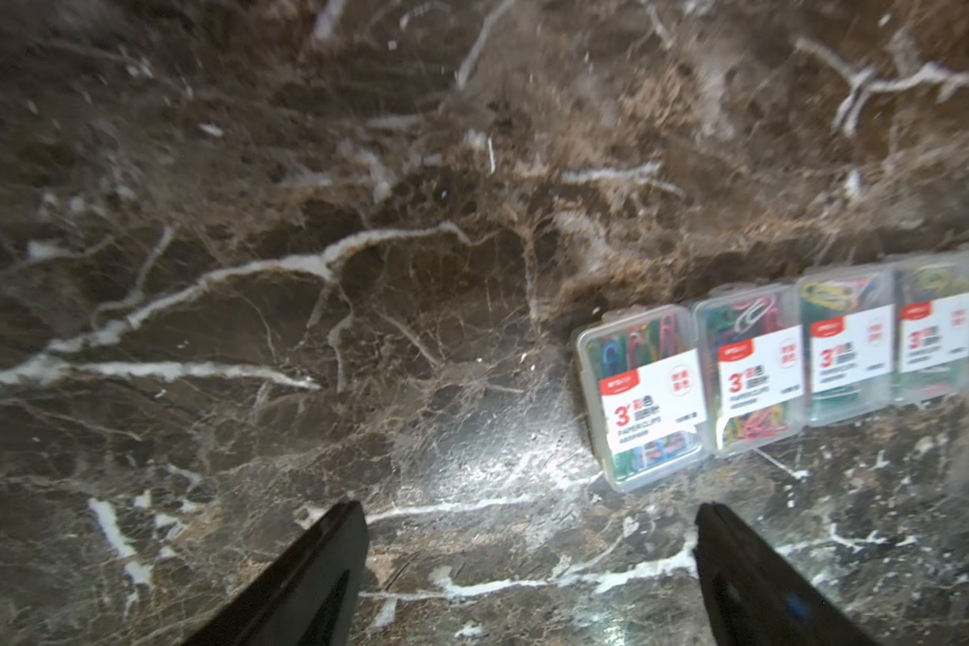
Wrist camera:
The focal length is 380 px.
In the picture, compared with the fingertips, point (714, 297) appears higher.
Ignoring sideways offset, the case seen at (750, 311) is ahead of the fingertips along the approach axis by 3.6 inches.
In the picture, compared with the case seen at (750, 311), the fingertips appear lower.
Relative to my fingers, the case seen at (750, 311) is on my right.
